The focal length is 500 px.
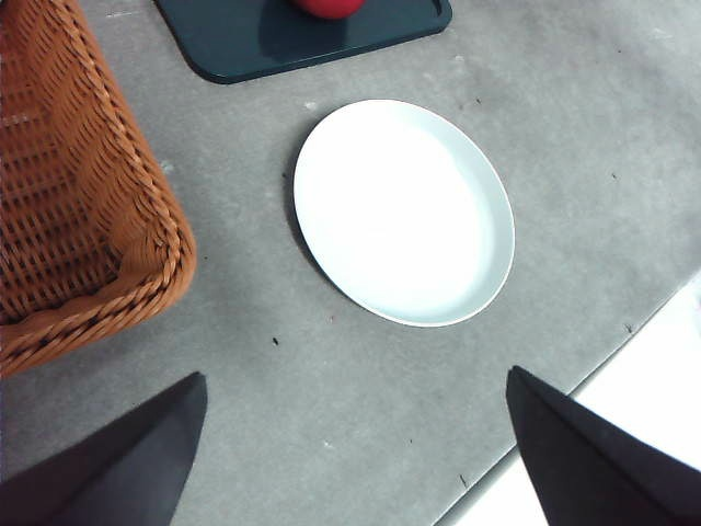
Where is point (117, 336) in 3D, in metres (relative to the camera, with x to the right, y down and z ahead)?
(-0.140, 0.043, 0.291)

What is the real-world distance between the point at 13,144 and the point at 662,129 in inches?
24.50

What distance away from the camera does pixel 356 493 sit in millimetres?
312

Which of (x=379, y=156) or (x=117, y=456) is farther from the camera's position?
(x=379, y=156)

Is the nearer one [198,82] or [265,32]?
[198,82]

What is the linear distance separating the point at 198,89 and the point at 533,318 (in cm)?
31.7

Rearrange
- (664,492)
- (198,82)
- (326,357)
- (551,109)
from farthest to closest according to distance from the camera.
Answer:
(551,109) → (198,82) → (326,357) → (664,492)

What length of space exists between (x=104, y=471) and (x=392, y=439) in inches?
10.72

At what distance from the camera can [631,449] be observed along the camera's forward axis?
82 millimetres

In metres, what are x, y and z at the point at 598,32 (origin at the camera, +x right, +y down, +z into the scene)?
(0.283, -0.273, 0.589)

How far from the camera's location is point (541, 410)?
0.10 metres

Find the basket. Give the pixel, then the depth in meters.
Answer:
(76, 209), 0.297 meters

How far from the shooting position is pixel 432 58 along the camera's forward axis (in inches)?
18.44

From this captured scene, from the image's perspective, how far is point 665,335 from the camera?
18.20 inches

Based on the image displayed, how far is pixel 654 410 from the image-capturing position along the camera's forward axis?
427mm

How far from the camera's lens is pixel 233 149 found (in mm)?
359

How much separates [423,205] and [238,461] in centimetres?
23.2

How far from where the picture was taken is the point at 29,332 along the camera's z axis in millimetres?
226

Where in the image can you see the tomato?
(326, 8)
